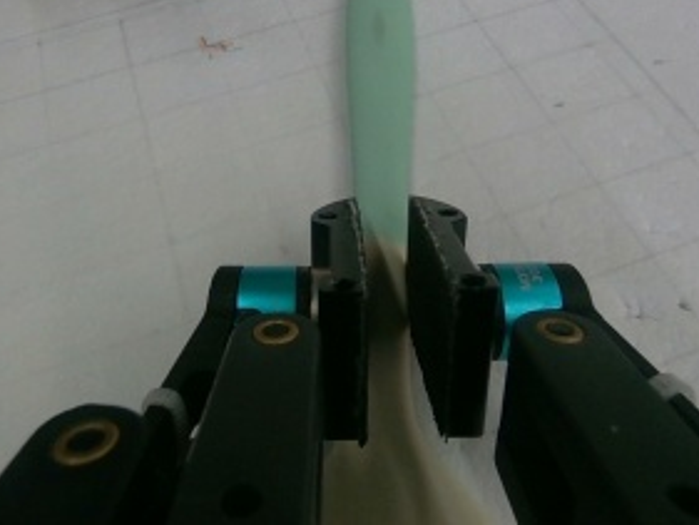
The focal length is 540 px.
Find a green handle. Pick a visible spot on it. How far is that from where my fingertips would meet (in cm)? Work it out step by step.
Where the fingertips would meet: at (370, 257), depth ≈ 11.2 cm
Green handle: at (381, 78), depth ≈ 14.2 cm
Ahead = object depth − fingertip depth = 14.2 − 11.2 = 3.0 cm
Right of the fingertips ≈ 0.5 cm
Down from the fingertips ≈ -4.5 cm
Straight-line distance = √(ahead² + right² + down²) = √(3.0² + 0.5² + (-4.5)²) = 5.4 cm
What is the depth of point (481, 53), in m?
0.146
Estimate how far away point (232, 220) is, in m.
0.124
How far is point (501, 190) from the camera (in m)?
0.125
